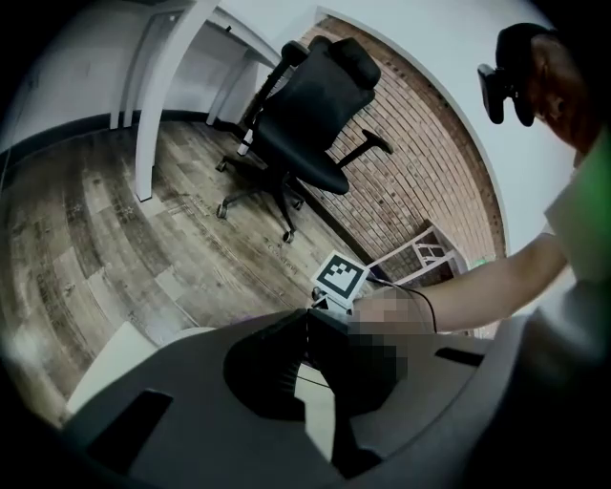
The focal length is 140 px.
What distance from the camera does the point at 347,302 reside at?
0.568 feet

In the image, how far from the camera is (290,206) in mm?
1083

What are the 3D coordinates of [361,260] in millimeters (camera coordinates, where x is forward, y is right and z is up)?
(1381, 561, -211)

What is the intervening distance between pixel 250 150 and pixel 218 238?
1.024 m

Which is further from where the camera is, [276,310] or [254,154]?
[254,154]

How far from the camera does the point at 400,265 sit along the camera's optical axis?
1285mm

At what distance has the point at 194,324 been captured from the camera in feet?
1.126

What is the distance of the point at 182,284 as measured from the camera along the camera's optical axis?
0.382 meters

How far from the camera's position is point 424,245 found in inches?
36.16

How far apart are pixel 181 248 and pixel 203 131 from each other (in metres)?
1.081

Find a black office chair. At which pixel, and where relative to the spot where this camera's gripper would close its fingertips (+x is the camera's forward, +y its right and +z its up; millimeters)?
(306, 123), offset (588, 3, 712)

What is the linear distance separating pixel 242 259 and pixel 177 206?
0.373 meters

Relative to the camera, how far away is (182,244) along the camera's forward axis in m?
0.446

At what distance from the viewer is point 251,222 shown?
74.1cm

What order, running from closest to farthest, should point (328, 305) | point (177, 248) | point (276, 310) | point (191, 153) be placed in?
1. point (328, 305)
2. point (177, 248)
3. point (276, 310)
4. point (191, 153)

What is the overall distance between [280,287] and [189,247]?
413 mm

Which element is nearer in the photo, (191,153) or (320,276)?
(320,276)

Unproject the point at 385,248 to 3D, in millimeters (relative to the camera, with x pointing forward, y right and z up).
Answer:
(1268, 758, -92)
